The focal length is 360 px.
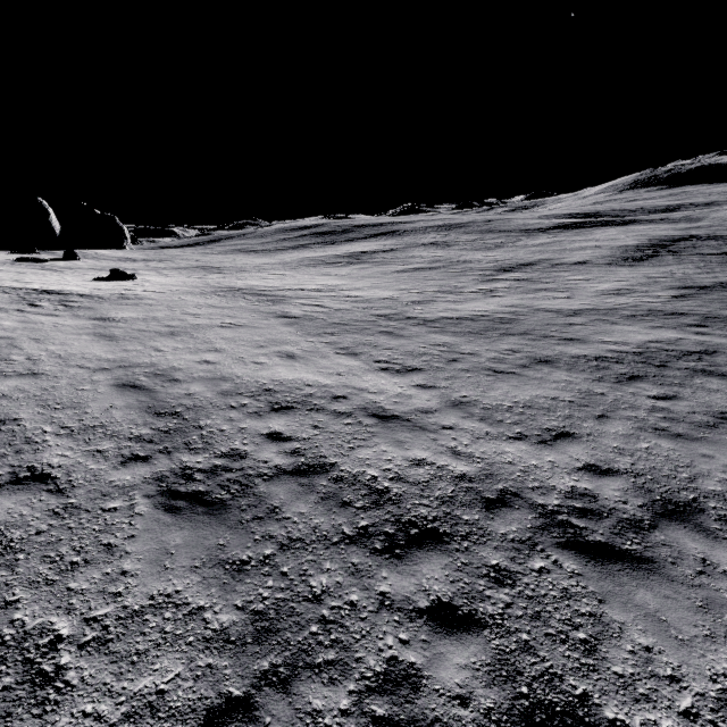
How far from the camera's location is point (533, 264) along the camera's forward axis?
28.0 metres

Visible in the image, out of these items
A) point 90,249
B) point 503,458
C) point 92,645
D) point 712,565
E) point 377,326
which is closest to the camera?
point 92,645

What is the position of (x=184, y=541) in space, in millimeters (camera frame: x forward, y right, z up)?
(4785, -2355, -2340)

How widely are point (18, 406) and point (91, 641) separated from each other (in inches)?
223

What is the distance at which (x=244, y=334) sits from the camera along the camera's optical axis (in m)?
12.6

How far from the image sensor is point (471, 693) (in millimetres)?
3469

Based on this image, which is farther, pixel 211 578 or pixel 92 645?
pixel 211 578

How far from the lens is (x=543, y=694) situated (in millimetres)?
3473

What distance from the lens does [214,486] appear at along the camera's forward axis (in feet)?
18.6

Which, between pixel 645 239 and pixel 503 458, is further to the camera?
pixel 645 239

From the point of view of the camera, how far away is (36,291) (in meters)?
17.9

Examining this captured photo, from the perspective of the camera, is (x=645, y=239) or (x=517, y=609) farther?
(x=645, y=239)

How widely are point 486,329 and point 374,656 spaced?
39.0ft

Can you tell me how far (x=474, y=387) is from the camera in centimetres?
936

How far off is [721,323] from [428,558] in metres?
15.5

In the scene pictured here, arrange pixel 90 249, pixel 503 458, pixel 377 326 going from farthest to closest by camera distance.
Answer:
pixel 90 249 > pixel 377 326 > pixel 503 458

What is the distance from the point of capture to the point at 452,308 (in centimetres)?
1712

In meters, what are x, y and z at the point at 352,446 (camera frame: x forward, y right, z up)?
(6.83, -0.20, -1.57)

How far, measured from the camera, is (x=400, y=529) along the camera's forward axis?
513 centimetres

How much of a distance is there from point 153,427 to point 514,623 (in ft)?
21.7

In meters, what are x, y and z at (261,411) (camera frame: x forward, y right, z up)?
(7.77, -2.17, -1.03)

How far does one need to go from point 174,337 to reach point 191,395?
4.41 meters

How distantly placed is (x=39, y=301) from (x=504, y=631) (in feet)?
64.7
